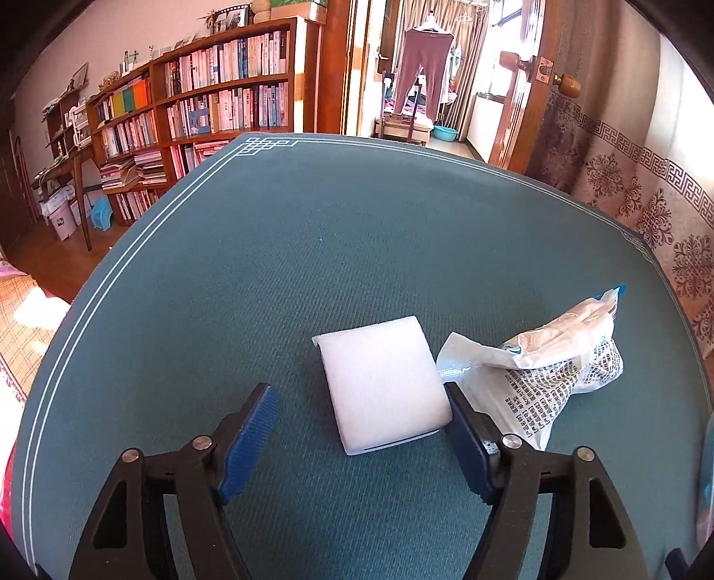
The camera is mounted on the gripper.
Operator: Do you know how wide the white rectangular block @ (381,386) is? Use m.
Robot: 0.043 m
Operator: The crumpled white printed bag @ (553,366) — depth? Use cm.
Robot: 10.3 cm
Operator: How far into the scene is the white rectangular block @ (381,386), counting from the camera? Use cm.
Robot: 10.1 cm
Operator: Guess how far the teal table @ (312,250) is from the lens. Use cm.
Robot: 18.4 cm
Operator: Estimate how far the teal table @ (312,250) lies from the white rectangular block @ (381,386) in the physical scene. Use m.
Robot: 0.117 m
